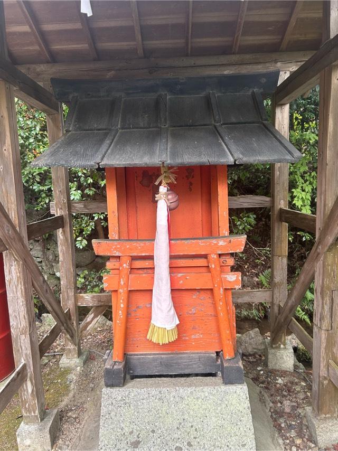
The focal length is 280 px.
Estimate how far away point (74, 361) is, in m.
3.271
